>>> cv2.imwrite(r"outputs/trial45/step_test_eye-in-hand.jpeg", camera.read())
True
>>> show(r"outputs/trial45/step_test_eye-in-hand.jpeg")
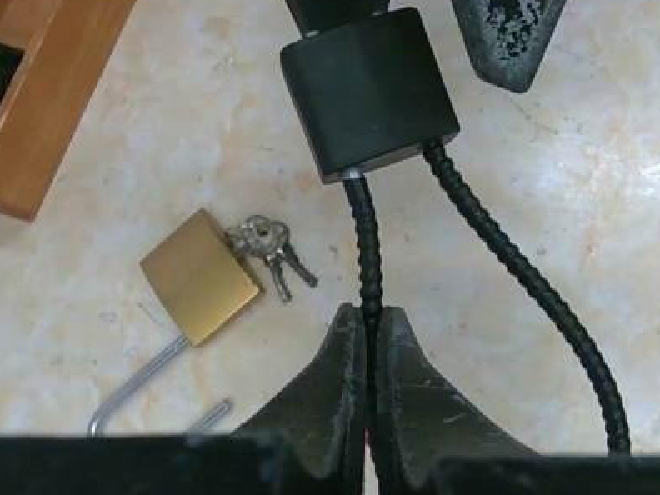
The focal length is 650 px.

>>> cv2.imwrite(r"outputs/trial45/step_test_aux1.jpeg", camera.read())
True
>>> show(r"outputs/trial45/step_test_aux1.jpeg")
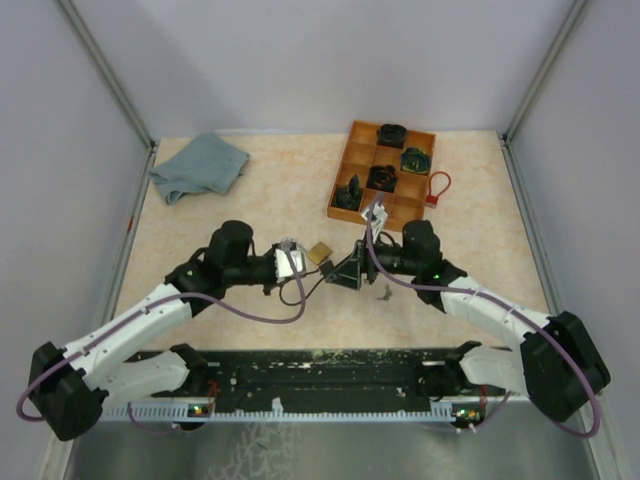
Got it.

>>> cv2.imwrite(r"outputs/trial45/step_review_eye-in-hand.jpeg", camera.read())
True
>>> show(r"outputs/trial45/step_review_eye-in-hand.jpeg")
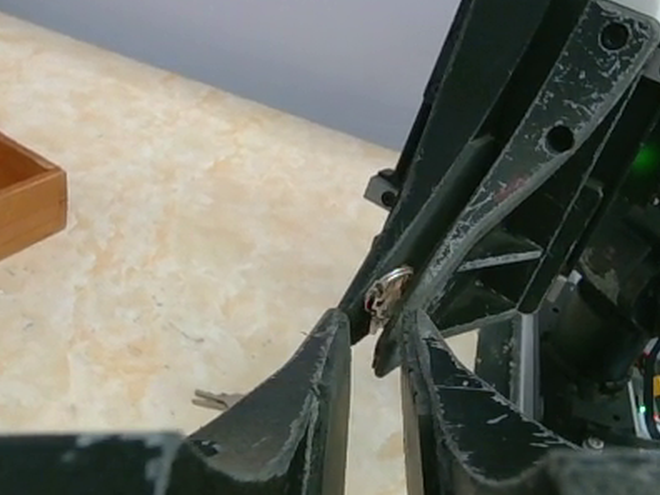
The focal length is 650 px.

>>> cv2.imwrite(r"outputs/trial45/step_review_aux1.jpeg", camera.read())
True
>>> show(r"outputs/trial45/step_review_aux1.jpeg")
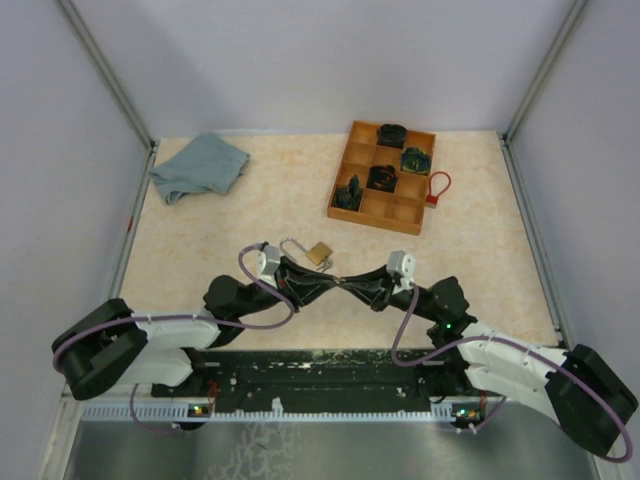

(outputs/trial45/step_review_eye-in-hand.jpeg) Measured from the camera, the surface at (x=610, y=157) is 205 mm away.
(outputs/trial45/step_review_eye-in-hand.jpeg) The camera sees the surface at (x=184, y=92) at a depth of 688 mm.
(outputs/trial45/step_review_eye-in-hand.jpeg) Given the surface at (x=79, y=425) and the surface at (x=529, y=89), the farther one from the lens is the surface at (x=79, y=425).
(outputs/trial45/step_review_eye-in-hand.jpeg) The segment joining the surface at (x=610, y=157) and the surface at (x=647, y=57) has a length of 41 mm.
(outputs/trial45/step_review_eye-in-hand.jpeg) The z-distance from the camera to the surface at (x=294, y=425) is 83 mm.
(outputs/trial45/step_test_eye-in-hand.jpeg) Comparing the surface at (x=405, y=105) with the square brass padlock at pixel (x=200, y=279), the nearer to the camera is the surface at (x=405, y=105).
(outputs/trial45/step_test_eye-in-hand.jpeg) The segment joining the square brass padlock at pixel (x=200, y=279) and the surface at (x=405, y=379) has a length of 242 mm.
